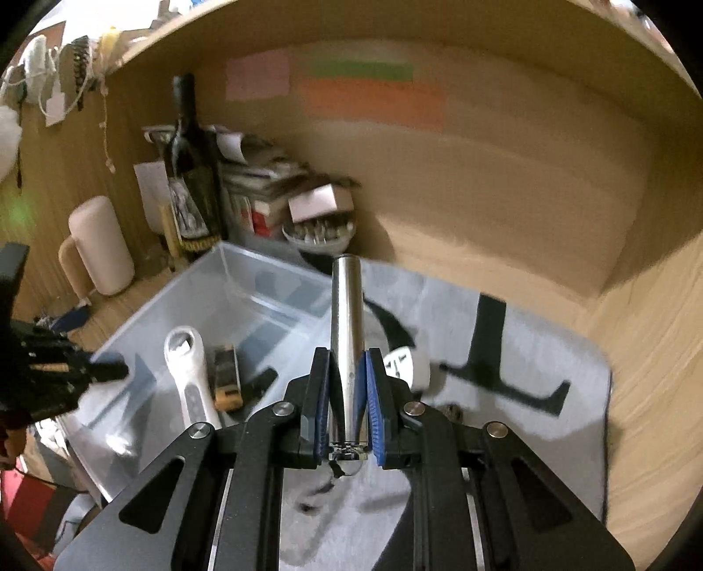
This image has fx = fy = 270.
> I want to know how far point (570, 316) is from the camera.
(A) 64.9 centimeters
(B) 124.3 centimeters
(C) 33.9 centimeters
C
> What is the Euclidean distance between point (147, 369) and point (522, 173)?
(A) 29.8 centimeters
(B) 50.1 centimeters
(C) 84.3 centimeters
B
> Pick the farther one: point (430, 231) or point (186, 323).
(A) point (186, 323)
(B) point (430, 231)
B
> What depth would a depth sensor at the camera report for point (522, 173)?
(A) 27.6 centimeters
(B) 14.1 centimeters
A
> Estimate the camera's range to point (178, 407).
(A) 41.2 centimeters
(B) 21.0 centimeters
B
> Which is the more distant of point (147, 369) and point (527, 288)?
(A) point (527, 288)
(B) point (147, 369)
A
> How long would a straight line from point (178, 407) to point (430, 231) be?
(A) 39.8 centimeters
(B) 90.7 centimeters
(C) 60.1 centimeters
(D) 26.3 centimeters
A
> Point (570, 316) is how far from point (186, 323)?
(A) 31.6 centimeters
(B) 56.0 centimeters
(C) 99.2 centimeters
B
